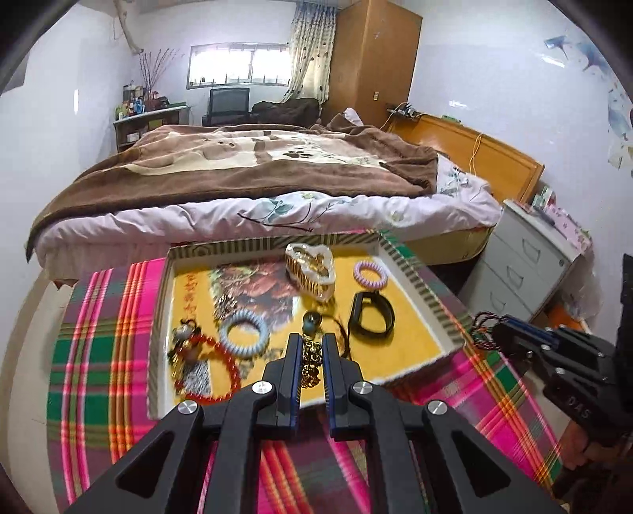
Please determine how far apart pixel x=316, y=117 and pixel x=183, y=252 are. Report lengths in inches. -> 98.0 inches.
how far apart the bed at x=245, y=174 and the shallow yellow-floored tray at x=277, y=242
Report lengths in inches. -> 20.0 inches.
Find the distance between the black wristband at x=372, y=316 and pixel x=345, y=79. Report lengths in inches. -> 93.6 inches.
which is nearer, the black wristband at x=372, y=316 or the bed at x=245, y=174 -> The black wristband.
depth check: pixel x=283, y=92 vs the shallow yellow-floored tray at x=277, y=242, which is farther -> Pixel x=283, y=92.
